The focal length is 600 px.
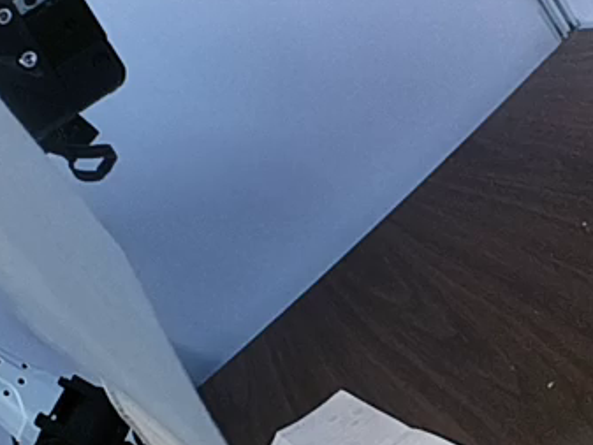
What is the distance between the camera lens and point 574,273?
0.41 metres

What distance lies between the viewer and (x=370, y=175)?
0.75 metres

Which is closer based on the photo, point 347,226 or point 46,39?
point 46,39

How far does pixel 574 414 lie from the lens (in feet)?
1.07

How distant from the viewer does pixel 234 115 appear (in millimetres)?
688

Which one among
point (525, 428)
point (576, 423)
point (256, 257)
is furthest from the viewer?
point (256, 257)

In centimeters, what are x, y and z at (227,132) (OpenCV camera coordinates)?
(-8.0, -10.5, 69.0)

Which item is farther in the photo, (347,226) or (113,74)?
(347,226)

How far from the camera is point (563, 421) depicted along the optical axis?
12.90 inches

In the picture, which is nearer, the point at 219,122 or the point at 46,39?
the point at 46,39

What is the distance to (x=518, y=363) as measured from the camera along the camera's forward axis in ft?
1.28

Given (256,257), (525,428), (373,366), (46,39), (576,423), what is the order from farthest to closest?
(256,257)
(373,366)
(525,428)
(576,423)
(46,39)

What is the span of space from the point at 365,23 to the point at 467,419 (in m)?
0.50

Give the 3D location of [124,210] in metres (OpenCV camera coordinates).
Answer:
(-0.199, -0.014, 0.673)

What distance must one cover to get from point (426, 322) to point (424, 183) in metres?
0.24

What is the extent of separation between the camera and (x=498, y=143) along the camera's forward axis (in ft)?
2.10

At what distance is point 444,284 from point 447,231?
0.08m

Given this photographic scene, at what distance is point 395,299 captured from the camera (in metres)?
0.56

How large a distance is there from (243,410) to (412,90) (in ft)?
1.45

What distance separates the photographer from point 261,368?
0.63 metres

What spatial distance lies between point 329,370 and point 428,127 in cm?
36.6

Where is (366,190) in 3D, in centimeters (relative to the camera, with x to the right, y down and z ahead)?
(8.9, -4.0, 75.2)

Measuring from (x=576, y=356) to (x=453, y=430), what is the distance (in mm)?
98
